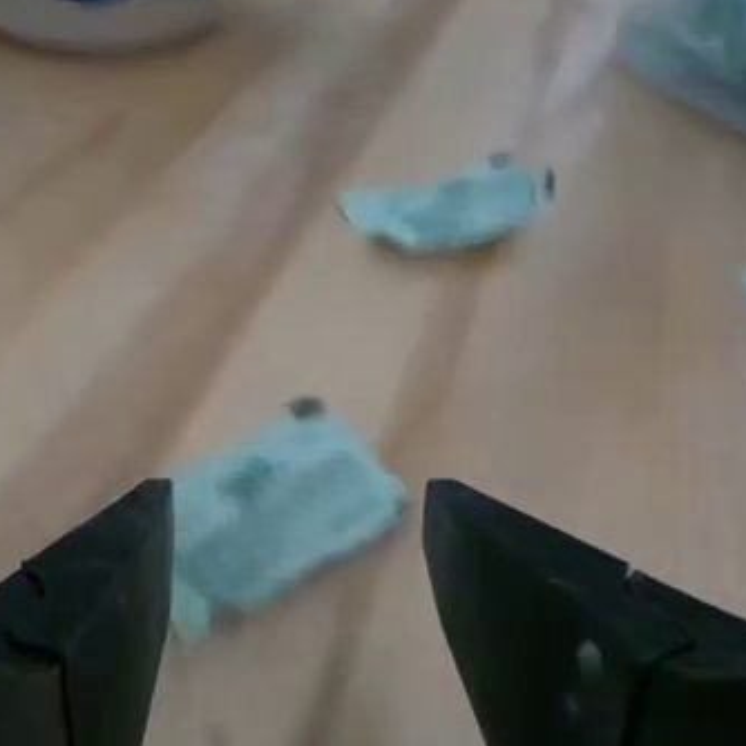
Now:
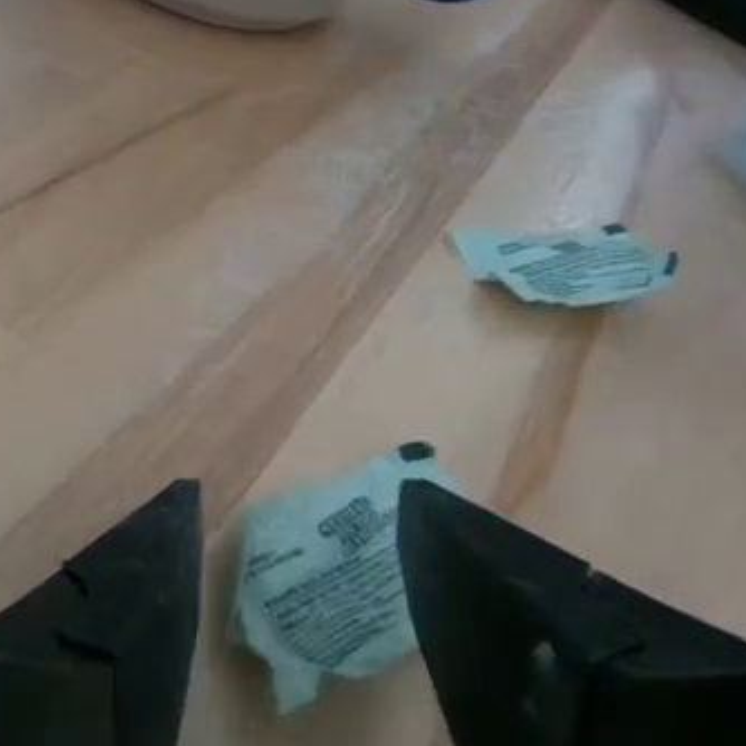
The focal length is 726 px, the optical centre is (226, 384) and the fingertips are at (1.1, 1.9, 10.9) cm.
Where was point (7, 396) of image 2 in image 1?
out of view
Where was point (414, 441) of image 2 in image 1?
[302, 397]
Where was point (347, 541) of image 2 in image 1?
[242, 496]
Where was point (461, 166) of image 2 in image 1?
[353, 131]
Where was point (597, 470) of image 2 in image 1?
[489, 390]
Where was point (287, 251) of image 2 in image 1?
[181, 254]
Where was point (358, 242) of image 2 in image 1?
[249, 229]
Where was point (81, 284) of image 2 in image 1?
out of view
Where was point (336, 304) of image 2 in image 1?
[231, 289]
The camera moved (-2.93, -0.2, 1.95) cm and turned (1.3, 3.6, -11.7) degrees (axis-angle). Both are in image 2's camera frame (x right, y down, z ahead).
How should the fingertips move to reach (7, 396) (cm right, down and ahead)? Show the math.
Match in image 1: out of view, so can't triangulate
Depth by eye ≈ 11.7 cm
Right of the camera = (x − centre x) × depth ÷ focal length = (7 − 226) × 11.7 ÷ 726 = -3.5 cm
Down from the camera = (y − centre y) × depth ÷ focal length = (396 − 384) × 11.7 ÷ 726 = 0.2 cm
Offset = (right, down, depth) − fingertips = (-3.5, 0.2, 11.7) − (1.1, 1.9, 10.9) = (-4.6, -1.7, 0.8) cm
Between the fingers? maybe
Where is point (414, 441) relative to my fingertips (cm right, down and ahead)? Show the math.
Match in image 1: (302, 397)
Lens distortion: small
Without the rotation = (302, 397) rotated by (-1.3, -3.6, 11.7) degrees = (251, 424)
Parallax in x = 251 − 414 = -163 px
Pixels from centre = 251 − 226 = 25 px
Depth = (focal length × move right − pixels from centre × move ahead) ÷ parallax = (726 × (-2.93) − 25 × 1.95) ÷ (-163) = (-2127.18 − 48.75) ÷ (-163) = -2175.93 ÷ (-163) = 13.3 cm
Right of the camera = (x − centre x) × depth ÷ focal length = (414 − 226) × 13.3 ÷ 726 = 3.4 cm
Down from the camera = (y − centre y) × depth ÷ focal length = (441 − 384) × 13.3 ÷ 726 = 1.0 cm
Offset = (right, down, depth) − fingertips = (3.4, 1.0, 13.3) − (1.1, 1.9, 10.9) = (2.3, -0.9, 2.4) cm
Between the fingers? no
